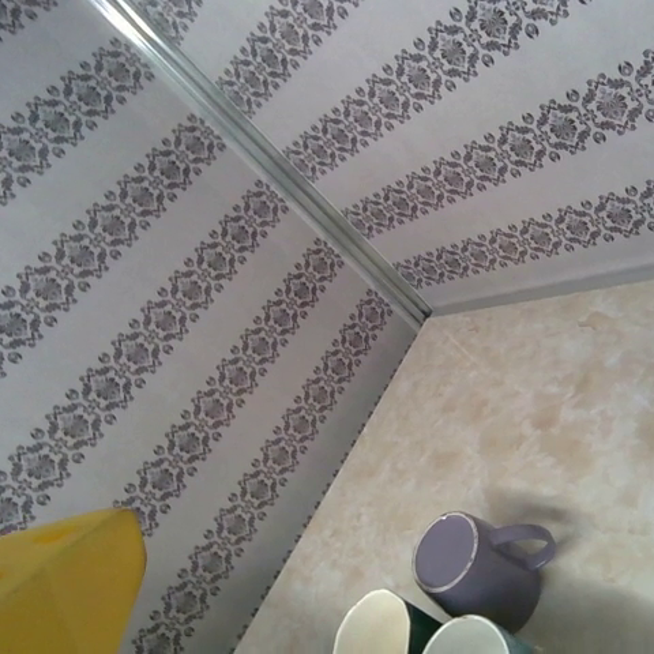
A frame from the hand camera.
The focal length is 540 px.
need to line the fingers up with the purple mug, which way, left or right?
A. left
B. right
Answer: B
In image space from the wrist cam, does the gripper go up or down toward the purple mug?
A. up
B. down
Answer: B
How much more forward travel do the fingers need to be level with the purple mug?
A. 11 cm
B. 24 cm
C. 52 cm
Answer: B
